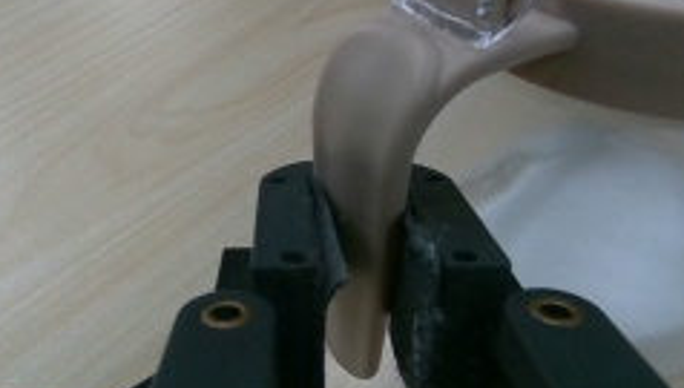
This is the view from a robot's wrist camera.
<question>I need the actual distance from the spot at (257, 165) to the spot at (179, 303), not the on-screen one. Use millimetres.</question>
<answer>About 52 mm</answer>
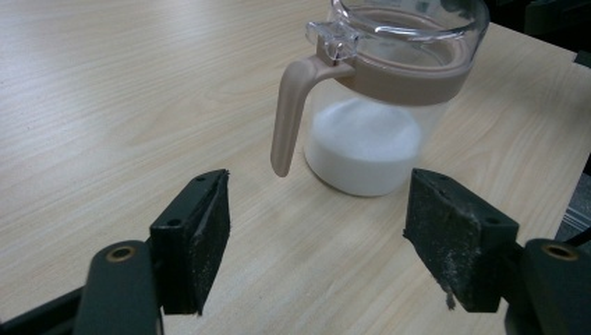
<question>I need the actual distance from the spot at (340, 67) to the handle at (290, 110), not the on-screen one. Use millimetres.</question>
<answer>About 31 mm</answer>
